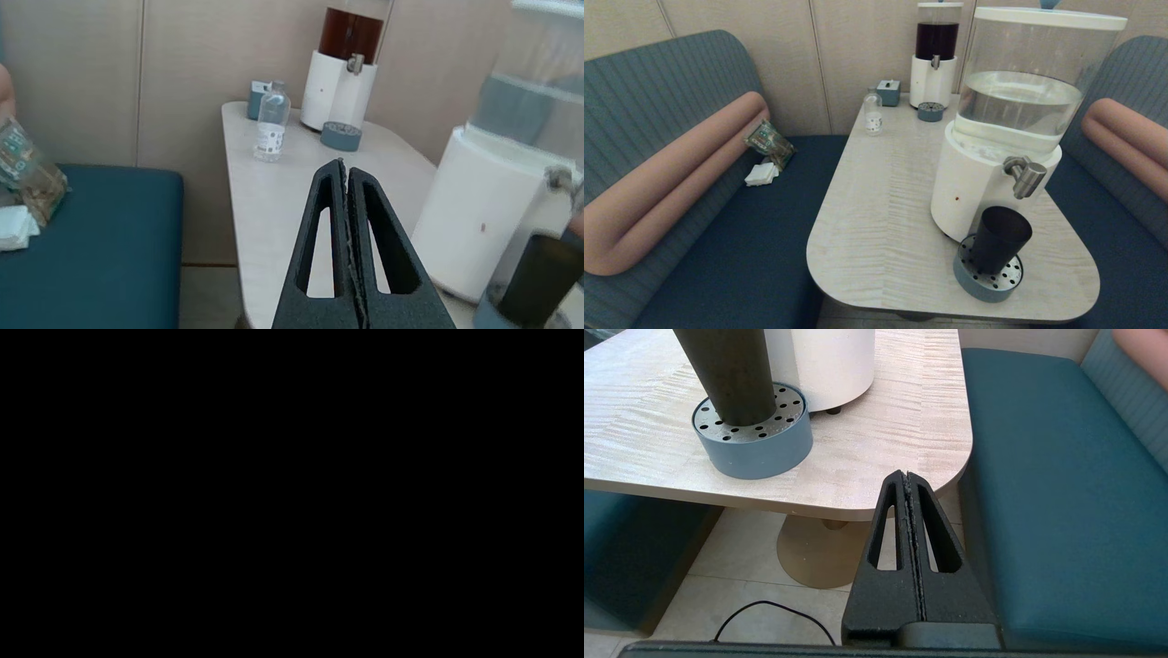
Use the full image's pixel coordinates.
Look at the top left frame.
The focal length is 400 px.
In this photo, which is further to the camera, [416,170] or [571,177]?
[416,170]

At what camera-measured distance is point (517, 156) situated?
550 mm

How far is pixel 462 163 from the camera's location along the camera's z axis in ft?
1.963

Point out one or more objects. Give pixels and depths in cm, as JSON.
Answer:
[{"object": "cup", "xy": [539, 280], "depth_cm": 50.8}]

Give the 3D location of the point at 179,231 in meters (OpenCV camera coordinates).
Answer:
(-0.340, 0.200, 1.216)

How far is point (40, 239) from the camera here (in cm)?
101.7

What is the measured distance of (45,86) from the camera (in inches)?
51.70

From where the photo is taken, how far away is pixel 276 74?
1488 mm

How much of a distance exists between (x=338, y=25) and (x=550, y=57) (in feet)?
2.493

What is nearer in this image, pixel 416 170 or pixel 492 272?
pixel 492 272

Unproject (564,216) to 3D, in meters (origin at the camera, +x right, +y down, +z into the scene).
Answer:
(0.397, 0.075, 0.563)

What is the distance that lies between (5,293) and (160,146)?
29.92 inches

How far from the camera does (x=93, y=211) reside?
1175 mm

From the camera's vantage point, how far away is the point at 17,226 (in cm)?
97.9

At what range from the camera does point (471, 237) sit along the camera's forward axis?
591 mm

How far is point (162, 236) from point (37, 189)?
336 mm

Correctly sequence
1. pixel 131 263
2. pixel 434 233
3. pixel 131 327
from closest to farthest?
pixel 434 233 → pixel 131 327 → pixel 131 263

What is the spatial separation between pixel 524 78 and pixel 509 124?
0.064 meters
